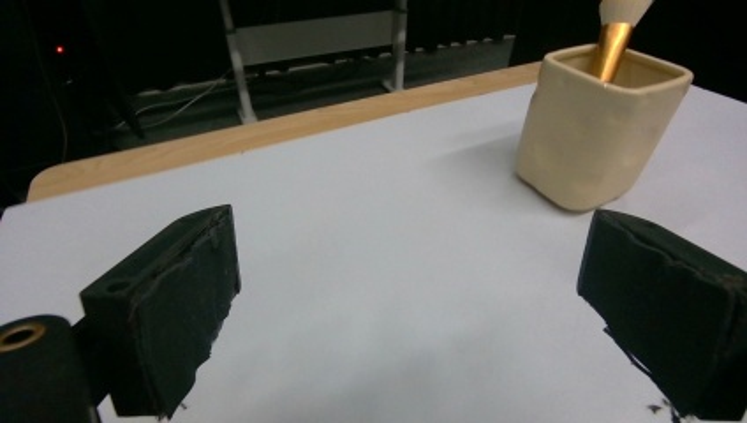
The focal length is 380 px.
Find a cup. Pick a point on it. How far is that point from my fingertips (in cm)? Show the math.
Where the fingertips would meet: pixel (406, 237), depth ≈ 11.4 cm
Cup: pixel (594, 124), depth ≈ 27.1 cm
Ahead = object depth - fingertip depth = 27.1 - 11.4 = 15.7 cm
Right of the fingertips ≈ 14.8 cm
Down from the fingertips ≈ -7.0 cm
Straight-line distance = √(ahead² + right² + down²) = √(15.7² + 14.8² + (-7.0)²) = 22.7 cm
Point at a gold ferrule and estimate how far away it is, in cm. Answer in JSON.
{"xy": [615, 32], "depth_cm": 29.9}
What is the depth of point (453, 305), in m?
0.253
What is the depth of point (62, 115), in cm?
113.1
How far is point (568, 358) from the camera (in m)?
0.225
